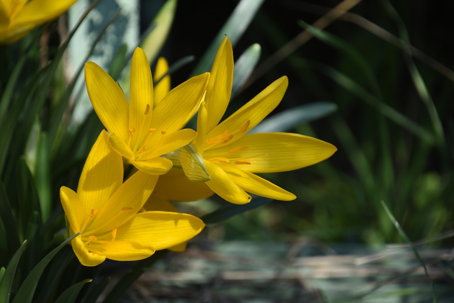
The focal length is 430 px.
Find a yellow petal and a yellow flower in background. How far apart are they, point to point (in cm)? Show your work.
Yellow petal: pixel (276, 151), depth ≈ 15.8 cm
Yellow flower in background: pixel (242, 146), depth ≈ 15.8 cm
Offset in the image plane ≈ 1.2 cm
Depth offset = 15.8 - 15.8 = 0.0 cm
Total distance = sqrt(offset in the image plane^2 + depth offset^2) = sqrt(1.2^2 + 0.0^2) = 1.2 cm
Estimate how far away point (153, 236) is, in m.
0.147
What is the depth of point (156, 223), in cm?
14.8
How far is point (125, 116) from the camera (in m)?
0.149
